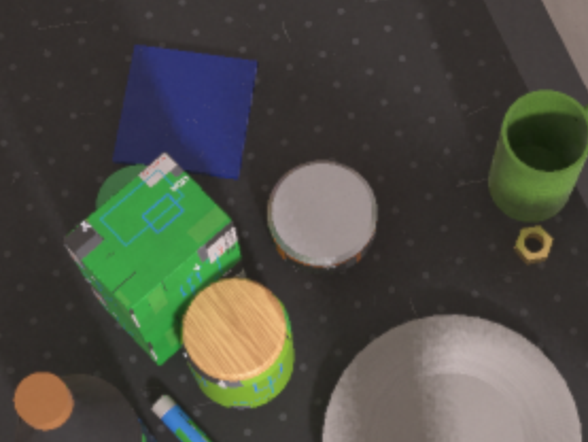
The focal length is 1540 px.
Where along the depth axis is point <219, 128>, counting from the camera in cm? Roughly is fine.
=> About 124 centimetres.
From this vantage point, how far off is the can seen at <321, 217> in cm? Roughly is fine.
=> About 119 centimetres.
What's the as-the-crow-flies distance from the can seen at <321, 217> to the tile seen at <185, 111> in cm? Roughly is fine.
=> About 15 centimetres.
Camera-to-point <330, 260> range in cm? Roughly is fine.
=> About 118 centimetres.
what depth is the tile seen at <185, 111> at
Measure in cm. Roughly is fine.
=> About 125 centimetres.
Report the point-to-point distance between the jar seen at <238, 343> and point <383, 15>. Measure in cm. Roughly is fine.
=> About 34 centimetres.
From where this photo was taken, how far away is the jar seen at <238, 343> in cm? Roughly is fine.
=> About 109 centimetres.
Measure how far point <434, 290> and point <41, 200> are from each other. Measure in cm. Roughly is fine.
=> About 32 centimetres.
